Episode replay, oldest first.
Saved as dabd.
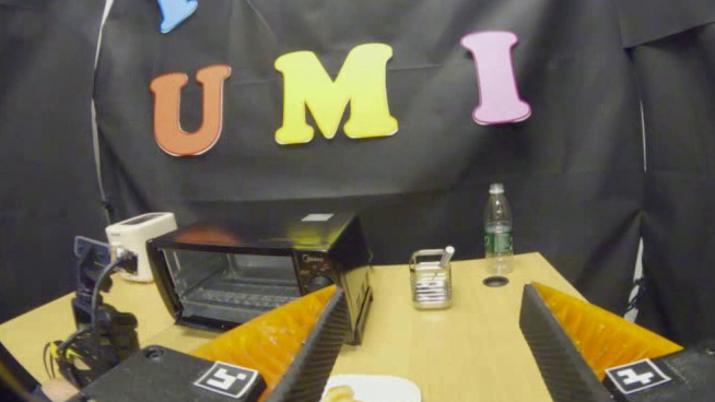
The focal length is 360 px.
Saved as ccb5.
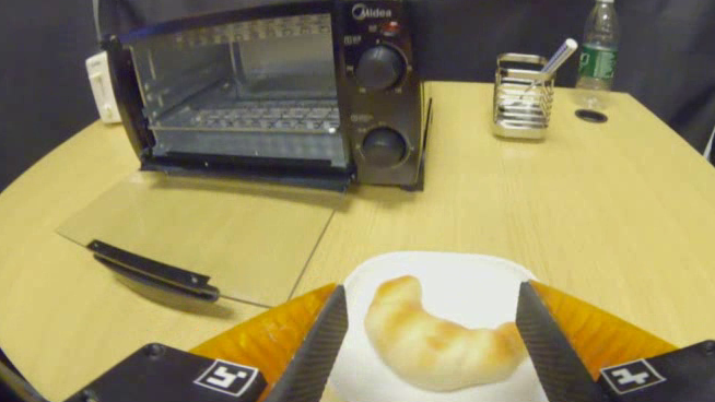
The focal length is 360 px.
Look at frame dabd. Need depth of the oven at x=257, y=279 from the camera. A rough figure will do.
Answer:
Roughly 70 cm.
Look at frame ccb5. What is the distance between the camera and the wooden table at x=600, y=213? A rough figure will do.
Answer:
Depth: 27 cm.
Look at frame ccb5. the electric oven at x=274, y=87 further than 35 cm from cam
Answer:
yes
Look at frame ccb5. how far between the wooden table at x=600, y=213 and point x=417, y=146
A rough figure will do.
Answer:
Looks like 19 cm.
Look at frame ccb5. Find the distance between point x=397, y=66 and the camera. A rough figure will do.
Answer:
Approximately 24 cm.
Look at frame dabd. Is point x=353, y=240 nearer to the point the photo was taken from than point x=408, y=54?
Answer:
yes
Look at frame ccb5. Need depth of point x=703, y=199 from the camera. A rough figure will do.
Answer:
Depth: 24 cm.
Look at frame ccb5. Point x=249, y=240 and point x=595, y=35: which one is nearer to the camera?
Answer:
Point x=249, y=240, I think.
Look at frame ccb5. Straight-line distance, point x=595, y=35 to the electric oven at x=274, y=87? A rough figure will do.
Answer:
My estimate is 50 cm.
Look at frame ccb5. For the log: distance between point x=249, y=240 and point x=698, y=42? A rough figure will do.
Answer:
I get 95 cm.
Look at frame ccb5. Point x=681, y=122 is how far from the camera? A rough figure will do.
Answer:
I'd say 55 cm.
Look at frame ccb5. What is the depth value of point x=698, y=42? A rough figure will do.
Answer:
Roughly 42 cm from the viewpoint.
